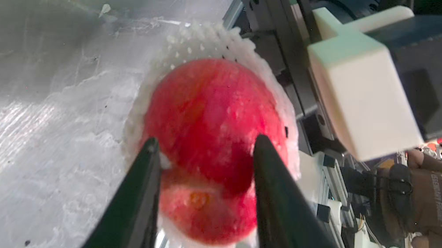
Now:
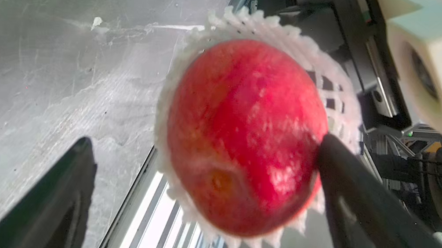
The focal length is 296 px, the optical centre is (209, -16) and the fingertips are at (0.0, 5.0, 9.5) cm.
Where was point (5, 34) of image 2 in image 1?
[11, 11]
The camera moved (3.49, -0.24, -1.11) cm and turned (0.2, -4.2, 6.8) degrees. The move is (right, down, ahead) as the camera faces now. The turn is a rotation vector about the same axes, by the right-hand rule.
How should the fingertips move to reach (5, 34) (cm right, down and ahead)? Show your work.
Match in image 1: (11, 11)
Lens distortion: small
Without the rotation = (11, 11) rotated by (-0.2, 4.2, -6.8) degrees = (45, 32)
Shift in x = 45 - 5 = 40 px
Pixels from centre = 45 - 209 = -164 px
Depth = (focal length × move right - pixels from centre × move ahead) / shift = (296 × 3.49 - (-164) × (-1.11)) / 40 = (1033.04 - 182.04) / 40 = 851 / 40 = 21.3 cm
Right of the camera ≈ -14.7 cm
Down from the camera ≈ 3.3 cm
From the fingertips = (right, down, depth) - fingertips = (-14.7, 3.3, 21.3) - (0.0, 5.0, 9.5) = (-14.7, -1.7, 11.8) cm
Between the fingers? no
